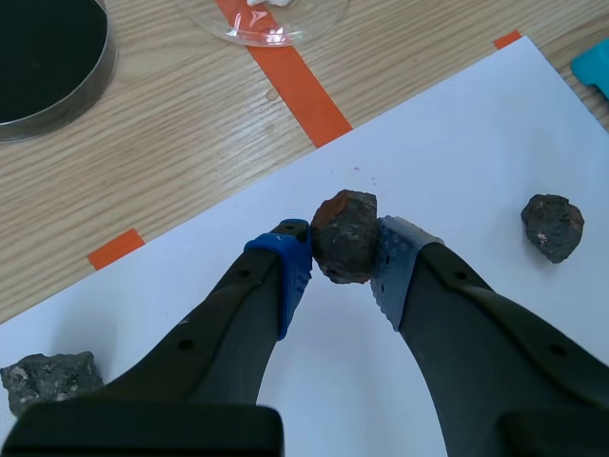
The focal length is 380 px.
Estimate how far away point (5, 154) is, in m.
0.15
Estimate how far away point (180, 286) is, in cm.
14.1
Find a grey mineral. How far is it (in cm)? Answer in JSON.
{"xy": [52, 382], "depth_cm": 11.1}
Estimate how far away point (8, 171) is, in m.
0.14
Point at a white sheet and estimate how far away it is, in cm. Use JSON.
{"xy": [457, 125], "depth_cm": 17.8}
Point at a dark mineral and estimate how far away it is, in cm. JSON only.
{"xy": [552, 228], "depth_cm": 15.3}
